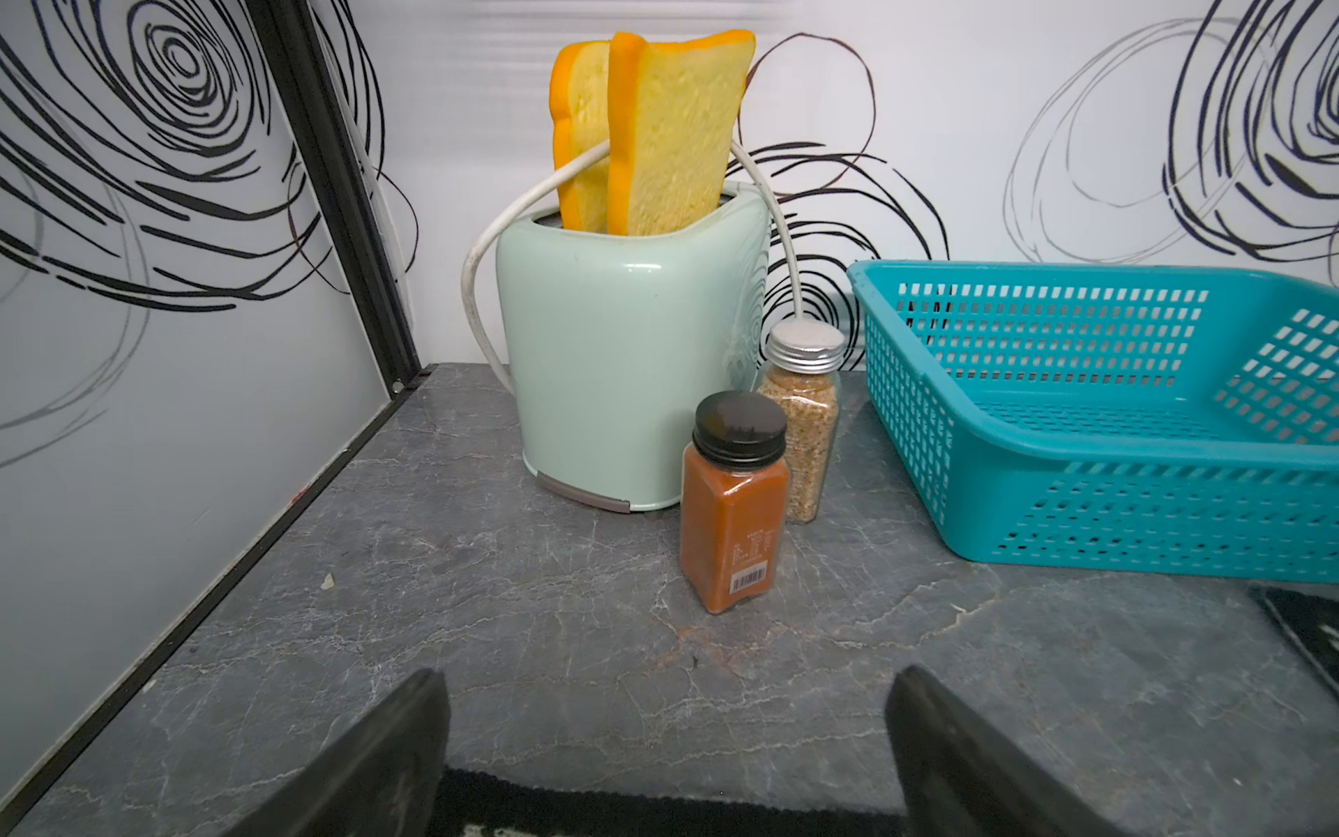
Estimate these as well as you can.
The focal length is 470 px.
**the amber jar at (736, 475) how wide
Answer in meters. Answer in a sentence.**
A gripper closing on the amber jar at (736, 475) needs an opening of about 0.049 meters.

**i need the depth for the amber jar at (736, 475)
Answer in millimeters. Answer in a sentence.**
The depth of the amber jar at (736, 475) is 202 millimeters.

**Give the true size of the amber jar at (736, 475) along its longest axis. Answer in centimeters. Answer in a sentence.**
Based on the photo, the length of the amber jar at (736, 475) is estimated at 10.3 centimeters.

